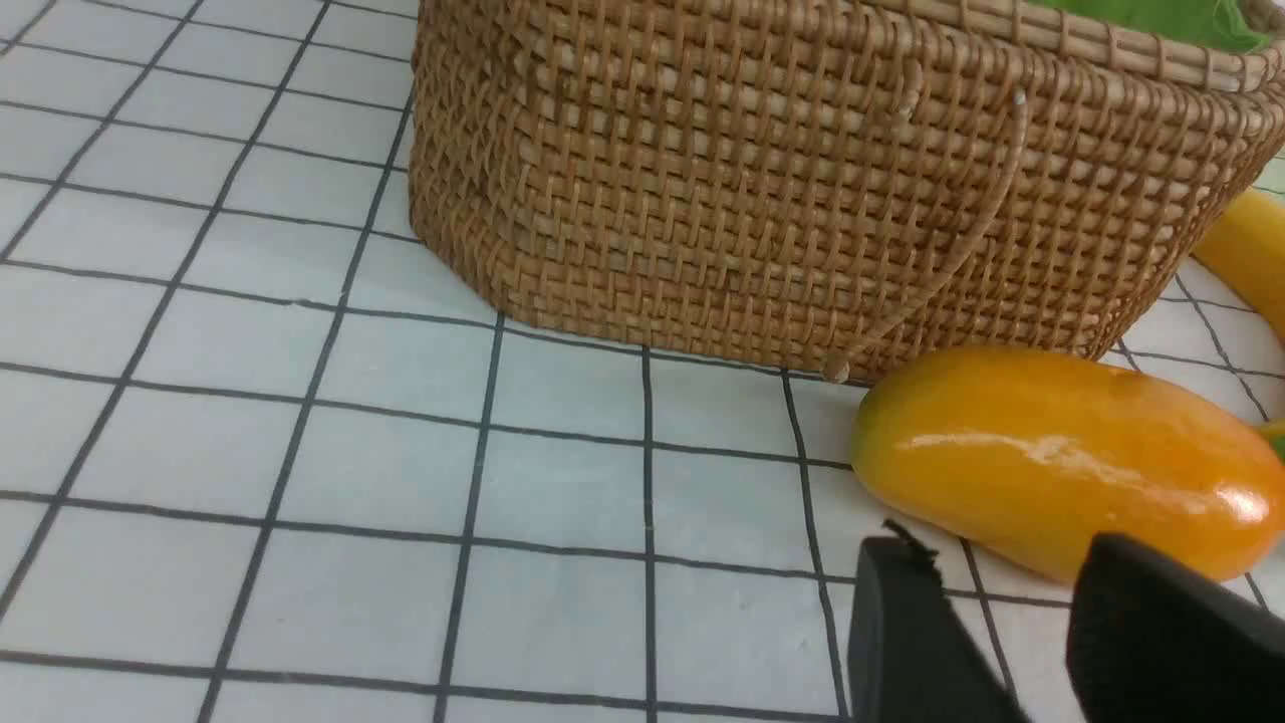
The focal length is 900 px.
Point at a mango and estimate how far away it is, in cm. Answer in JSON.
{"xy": [1032, 448], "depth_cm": 23.1}
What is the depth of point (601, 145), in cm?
24.1
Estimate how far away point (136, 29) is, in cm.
36.6
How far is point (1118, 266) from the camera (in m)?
0.26
